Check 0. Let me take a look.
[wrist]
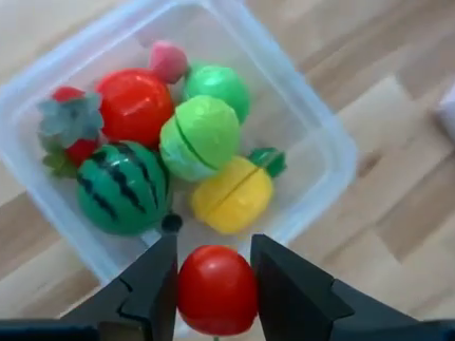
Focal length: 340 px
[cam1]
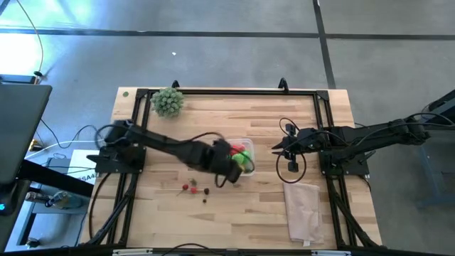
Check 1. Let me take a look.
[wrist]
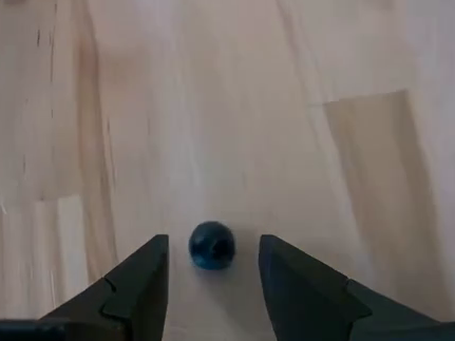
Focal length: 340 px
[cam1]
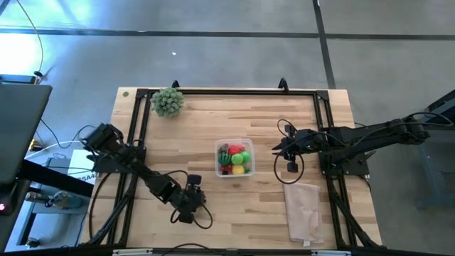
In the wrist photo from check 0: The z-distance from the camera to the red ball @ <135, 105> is 21.8 centimetres.
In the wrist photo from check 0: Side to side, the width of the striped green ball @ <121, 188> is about 5.5 centimetres.
